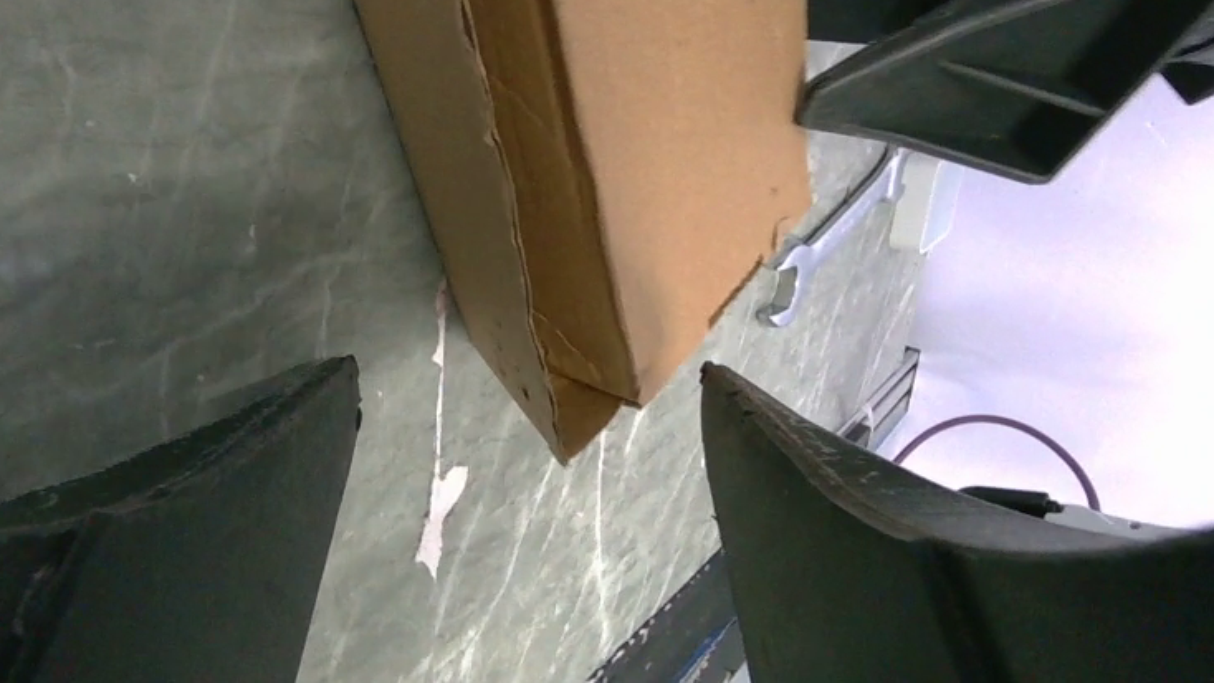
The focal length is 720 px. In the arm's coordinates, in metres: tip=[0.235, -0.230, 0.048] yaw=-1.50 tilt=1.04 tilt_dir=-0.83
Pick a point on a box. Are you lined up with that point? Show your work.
Box: at (586, 14)
Spot straight below the gripper: (409, 333)
Gap right in the picture ≈ -0.003 m
Gap up in the picture ≈ 0.069 m
Picture right, in the arm's axes = (cos(yaw), sin(yaw)) = (cos(-1.50), sin(-1.50)) = (0.071, -0.997)
Picture up, in the arm's axes = (-sin(yaw), cos(yaw)) = (0.997, 0.071)
Move = gap right × picture right + gap up × picture up = -0.003 × (0.071, -0.997) + 0.069 × (0.997, 0.071) = (0.069, 0.008) m
New position = tip + move = (0.235, -0.230) + (0.069, 0.008) = (0.304, -0.222) m
Length of the move = √(0.069² + 0.008²) = 0.069 m
Lined up (within 0.02 m)? 0.069 ≥ 0.02, so no
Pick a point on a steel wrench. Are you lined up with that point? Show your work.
Steel wrench: at (809, 248)
Spot straight below the gripper: (409, 333)
Gap right in the picture ≈ 0.251 m
Gap up in the picture ≈ -0.029 m (measured parallel to the ground, though from here the point appears above the landing spot)
Picture right, in the arm's axes = (cos(yaw), sin(yaw)) = (cos(-1.50), sin(-1.50)) = (0.071, -0.997)
Picture up, in the arm's axes = (-sin(yaw), cos(yaw)) = (0.997, 0.071)
Move = gap right × picture right + gap up × picture up = 0.251 × (0.071, -0.997) + (-0.029) × (0.997, 0.071) = (-0.011, -0.252) m
New position = tip + move = (0.235, -0.230) + (-0.011, -0.252) = (0.224, -0.482) m
Length of the move = √((-0.011)² + (-0.252)²) = 0.252 m
Lined up (within 0.02 m)? 0.252 ≥ 0.02, so no
